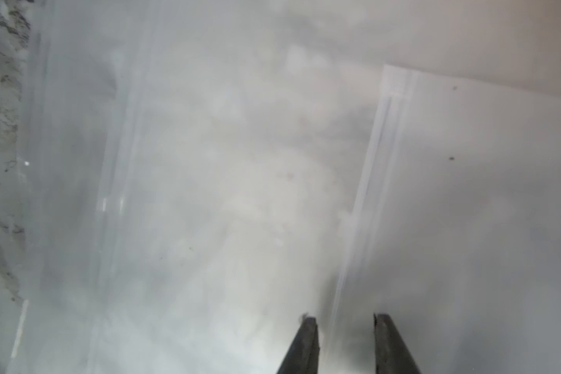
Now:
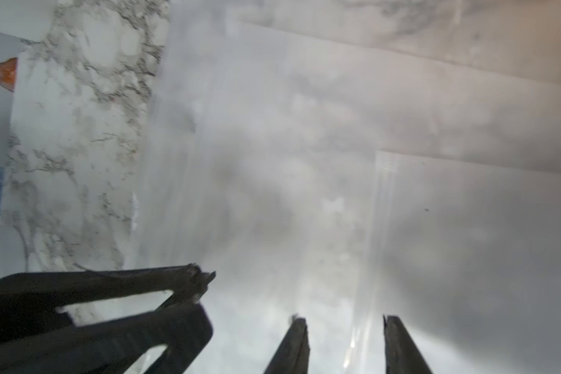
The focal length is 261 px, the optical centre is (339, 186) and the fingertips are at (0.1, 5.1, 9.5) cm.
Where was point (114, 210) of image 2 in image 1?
out of view
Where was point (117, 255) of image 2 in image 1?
[12, 282]
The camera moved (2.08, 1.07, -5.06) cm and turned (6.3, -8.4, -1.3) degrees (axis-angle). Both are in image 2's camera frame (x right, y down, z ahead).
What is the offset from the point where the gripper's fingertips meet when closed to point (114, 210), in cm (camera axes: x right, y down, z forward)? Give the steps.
Match in image 1: out of view, so can't triangulate
Depth ≈ 22.7 cm
Right of the camera ≈ -19.7 cm
Down from the camera ≈ 2.0 cm
From the fingertips = (right, down, depth) − fingertips = (-19.7, 2.0, 22.7) − (0.1, 5.1, 9.5) = (-19.8, -3.1, 13.2) cm
Between the fingers? no
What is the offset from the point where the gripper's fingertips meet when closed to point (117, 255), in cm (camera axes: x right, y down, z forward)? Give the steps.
Match in image 1: (12, 282)
Lens distortion: small
Corrected for the turn = (12, 282) rotated by (-6.3, 8.4, 1.3) degrees = (83, 292)
Shift in y = 292 − 255 = 37 px
Pixels from centre = 292 − 186 = 106 px
Depth = (focal length × move down − pixels from centre × move ahead) ÷ shift = (261 × 1.07 − 106 × (-5.06)) ÷ 37 = (279.27 − (-536.36)) ÷ 37 = 815.63 ÷ 37 = 22.0 cm
Right of the camera ≈ -18.8 cm
Down from the camera ≈ 5.5 cm
From the fingertips = (right, down, depth) − fingertips = (-18.8, 5.5, 22.0) − (0.1, 5.1, 9.5) = (-18.9, 0.4, 12.5) cm
Between the fingers? no
